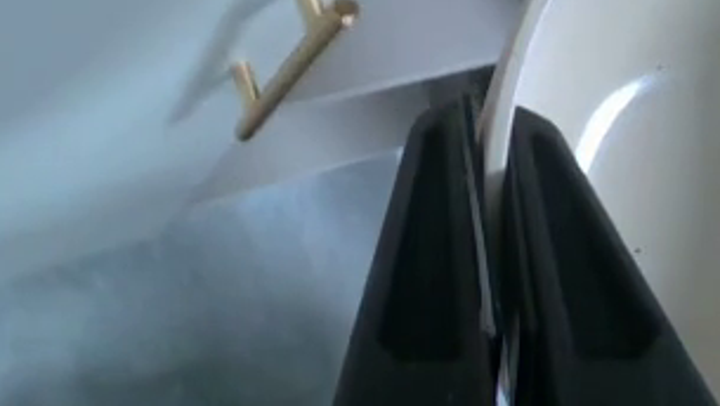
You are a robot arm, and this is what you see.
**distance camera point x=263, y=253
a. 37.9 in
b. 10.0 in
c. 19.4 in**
a

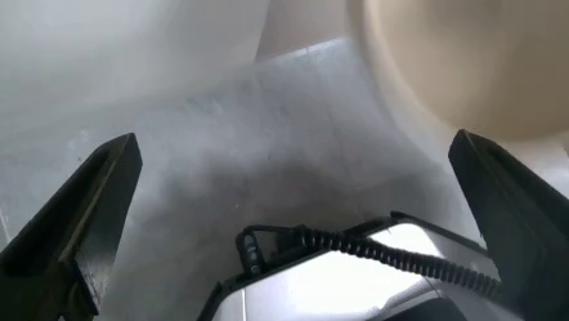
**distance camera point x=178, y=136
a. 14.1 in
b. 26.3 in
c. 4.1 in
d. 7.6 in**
b

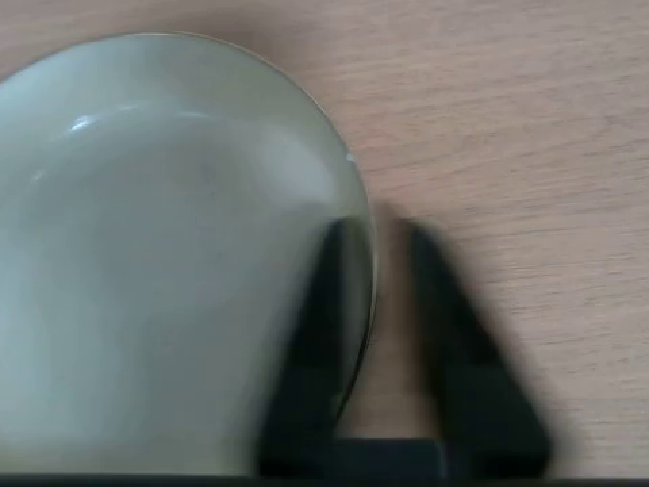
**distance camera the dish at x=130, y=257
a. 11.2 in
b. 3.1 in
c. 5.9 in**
c

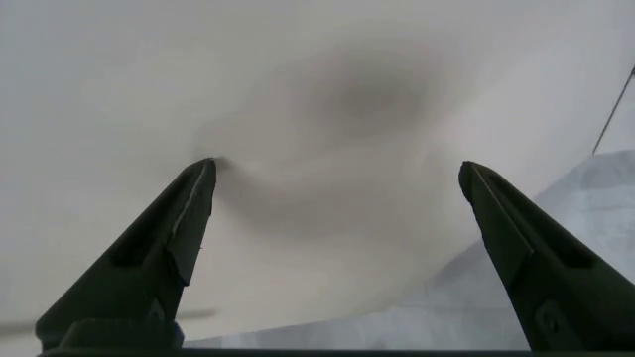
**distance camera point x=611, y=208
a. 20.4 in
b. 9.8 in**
a

